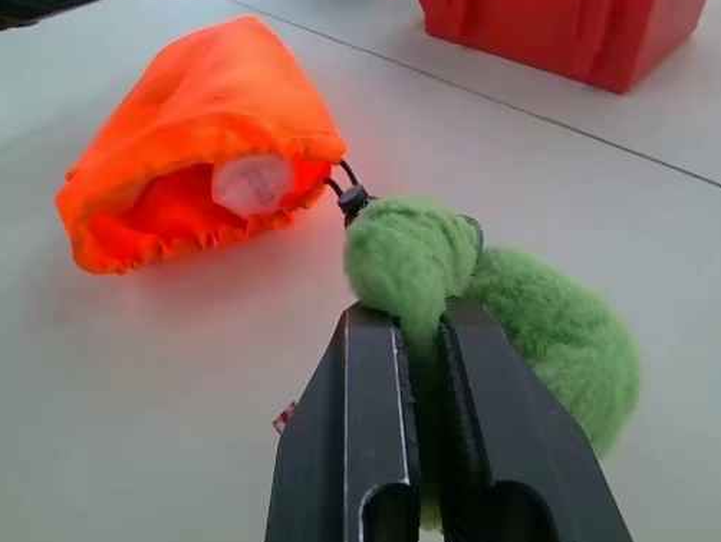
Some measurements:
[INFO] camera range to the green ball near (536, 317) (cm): 9.9
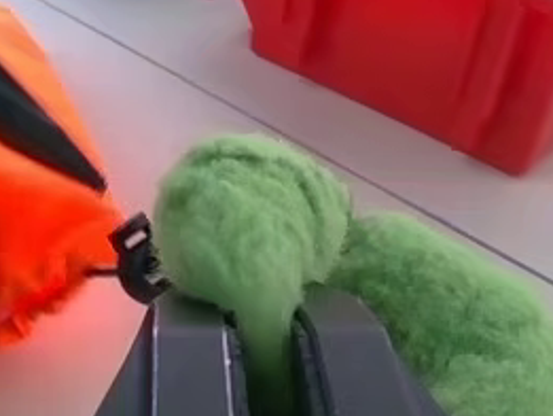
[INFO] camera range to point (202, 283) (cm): 8.1
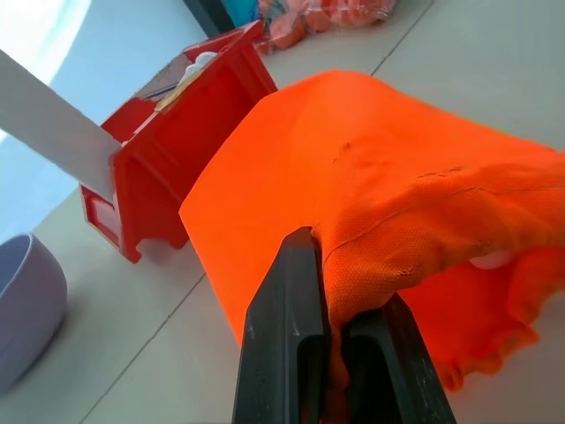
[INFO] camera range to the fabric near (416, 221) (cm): 6.5
